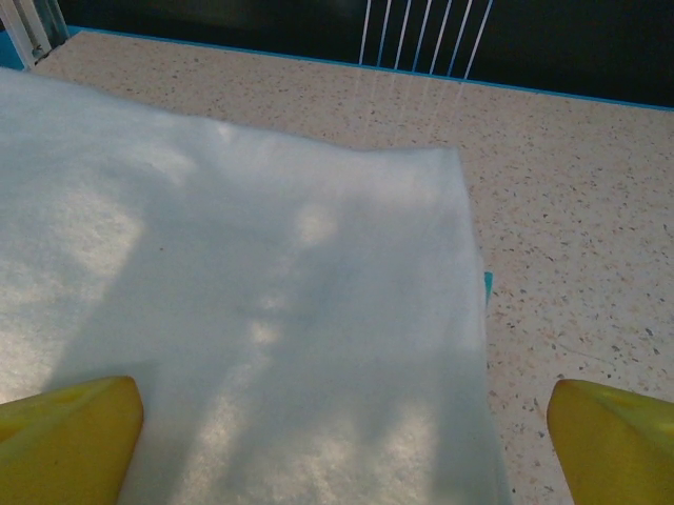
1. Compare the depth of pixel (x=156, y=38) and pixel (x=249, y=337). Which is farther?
Pixel (x=156, y=38).
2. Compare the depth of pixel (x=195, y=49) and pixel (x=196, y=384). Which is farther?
Pixel (x=195, y=49).
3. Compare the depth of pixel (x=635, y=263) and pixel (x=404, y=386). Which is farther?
Pixel (x=635, y=263).
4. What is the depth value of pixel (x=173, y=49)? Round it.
0.38 m.
